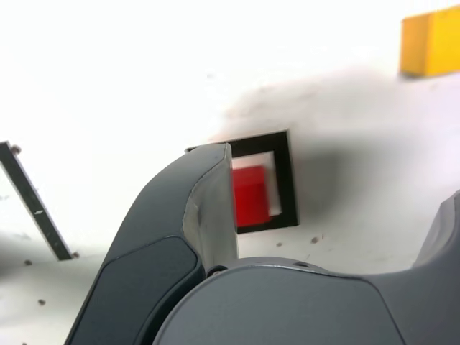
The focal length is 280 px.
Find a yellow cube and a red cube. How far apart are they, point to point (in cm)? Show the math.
Yellow cube: at (430, 45), depth: about 18.9 cm
Red cube: at (249, 196), depth: about 23.7 cm
Offset in the image plane: about 16.0 cm
Depth offset = 23.7 - 18.9 = 4.8 cm
Total distance = sqrt(offset in the image plane^2 + depth offset^2) = sqrt(16.0^2 + 4.8^2) = 16.7 cm
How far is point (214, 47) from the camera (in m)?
0.23
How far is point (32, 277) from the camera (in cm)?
34.7
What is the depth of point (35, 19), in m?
0.23
